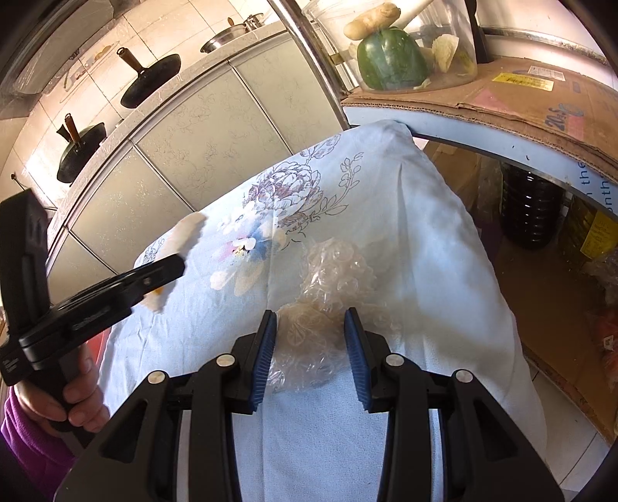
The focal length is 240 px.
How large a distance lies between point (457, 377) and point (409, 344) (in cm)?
5.0

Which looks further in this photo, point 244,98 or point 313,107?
point 313,107

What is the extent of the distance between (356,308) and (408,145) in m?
0.186

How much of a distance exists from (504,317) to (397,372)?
72 mm

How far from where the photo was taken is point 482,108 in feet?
0.485

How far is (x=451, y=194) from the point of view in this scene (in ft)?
0.523

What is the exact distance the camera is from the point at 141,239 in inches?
26.80

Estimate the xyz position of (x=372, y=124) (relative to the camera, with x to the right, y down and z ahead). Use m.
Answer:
(0.077, -0.160, 0.254)

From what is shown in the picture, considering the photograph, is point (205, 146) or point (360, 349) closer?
point (360, 349)

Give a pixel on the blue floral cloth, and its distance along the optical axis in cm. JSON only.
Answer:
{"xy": [406, 239], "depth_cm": 15.2}

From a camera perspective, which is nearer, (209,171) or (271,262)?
(271,262)

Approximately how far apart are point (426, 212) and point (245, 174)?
73.3 centimetres

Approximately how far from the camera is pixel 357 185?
215mm

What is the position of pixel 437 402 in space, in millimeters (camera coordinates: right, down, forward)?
(43, 50, 61)

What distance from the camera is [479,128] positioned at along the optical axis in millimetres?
161

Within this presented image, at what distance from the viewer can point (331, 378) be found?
0.123m

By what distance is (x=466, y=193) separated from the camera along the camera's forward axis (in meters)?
0.336

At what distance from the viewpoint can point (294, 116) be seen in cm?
74.1
